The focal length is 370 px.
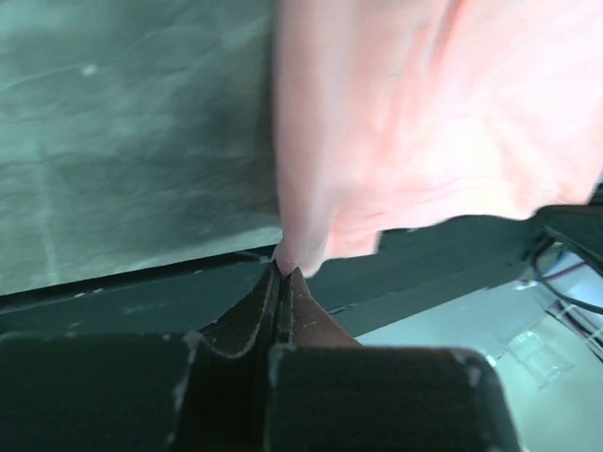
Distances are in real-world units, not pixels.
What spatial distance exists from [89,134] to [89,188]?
0.020 metres

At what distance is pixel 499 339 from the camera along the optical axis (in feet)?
2.126

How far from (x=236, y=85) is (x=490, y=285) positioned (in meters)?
0.373

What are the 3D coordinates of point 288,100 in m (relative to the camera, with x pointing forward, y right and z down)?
(0.128, -0.004, -0.044)

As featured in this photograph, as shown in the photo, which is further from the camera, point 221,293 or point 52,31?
point 221,293

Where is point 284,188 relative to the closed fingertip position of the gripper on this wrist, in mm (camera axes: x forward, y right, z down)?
(3, -1, -34)

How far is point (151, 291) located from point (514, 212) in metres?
0.216

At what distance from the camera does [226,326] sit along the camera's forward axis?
8.4 centimetres

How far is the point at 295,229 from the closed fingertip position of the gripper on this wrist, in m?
0.018

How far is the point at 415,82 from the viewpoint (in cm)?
14.8

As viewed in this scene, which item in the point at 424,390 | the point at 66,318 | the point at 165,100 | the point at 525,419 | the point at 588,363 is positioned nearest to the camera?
the point at 424,390

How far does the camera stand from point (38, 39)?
8.7 cm

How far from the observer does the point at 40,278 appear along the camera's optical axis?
0.132 meters

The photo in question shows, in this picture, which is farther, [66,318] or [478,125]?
[478,125]

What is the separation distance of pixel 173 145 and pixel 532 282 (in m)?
0.486

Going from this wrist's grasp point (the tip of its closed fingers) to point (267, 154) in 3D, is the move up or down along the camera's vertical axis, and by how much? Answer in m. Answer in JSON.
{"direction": "up", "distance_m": 0.046}

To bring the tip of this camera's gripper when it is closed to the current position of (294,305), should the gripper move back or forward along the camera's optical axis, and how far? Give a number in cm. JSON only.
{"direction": "back", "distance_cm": 5.1}

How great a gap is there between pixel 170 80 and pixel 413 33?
8.7cm

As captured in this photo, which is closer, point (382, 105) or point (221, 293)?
point (382, 105)

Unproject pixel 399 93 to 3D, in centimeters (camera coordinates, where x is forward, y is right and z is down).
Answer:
(14.9, 4.0, -5.5)

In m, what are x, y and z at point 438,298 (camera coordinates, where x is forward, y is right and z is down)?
(0.343, 0.129, 0.065)

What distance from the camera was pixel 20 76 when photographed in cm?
9.1

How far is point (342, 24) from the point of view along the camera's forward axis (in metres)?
0.118

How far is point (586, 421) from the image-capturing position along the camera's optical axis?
634 mm

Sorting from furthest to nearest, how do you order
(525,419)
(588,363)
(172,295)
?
(525,419) → (588,363) → (172,295)

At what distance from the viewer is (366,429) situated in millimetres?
29

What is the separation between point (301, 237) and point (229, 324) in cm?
7.0
